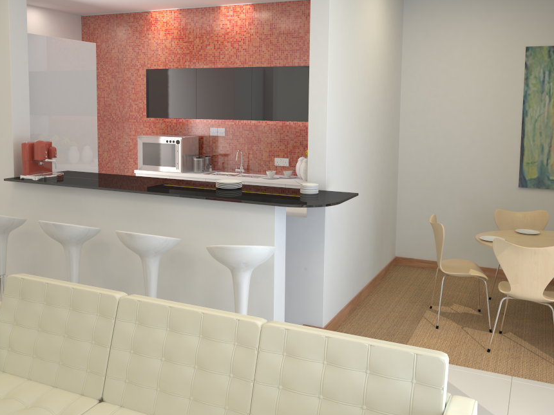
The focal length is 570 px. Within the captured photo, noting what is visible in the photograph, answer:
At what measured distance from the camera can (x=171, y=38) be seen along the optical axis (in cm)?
776

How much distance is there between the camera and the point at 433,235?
667 cm

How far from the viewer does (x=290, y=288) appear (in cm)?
475

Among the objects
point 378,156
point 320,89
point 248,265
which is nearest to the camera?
point 248,265

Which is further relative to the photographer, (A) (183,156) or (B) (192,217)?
(A) (183,156)

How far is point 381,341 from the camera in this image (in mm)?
2361

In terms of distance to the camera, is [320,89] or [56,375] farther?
[320,89]

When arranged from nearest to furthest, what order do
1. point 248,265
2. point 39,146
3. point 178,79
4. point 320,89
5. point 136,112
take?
1. point 248,265
2. point 320,89
3. point 39,146
4. point 178,79
5. point 136,112

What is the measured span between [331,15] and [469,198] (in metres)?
3.09

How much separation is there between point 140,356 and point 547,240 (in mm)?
3796

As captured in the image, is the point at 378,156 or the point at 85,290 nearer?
the point at 85,290

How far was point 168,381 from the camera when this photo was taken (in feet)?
8.79

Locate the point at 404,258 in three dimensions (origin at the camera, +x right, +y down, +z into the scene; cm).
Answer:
(152, 61, 685)

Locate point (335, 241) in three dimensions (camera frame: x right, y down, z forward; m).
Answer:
(0.49, 0.28, 4.81)

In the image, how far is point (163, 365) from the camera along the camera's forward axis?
107 inches

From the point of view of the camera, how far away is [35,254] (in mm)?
5064

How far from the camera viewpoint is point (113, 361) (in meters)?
2.81

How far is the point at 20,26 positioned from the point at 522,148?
16.8ft

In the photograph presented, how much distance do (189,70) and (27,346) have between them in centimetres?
495

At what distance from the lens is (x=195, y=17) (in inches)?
297

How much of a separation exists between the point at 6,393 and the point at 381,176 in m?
4.14

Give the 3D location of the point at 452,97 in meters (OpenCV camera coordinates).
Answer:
(1.97, -1.24, 6.33)

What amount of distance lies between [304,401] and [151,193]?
92.1 inches
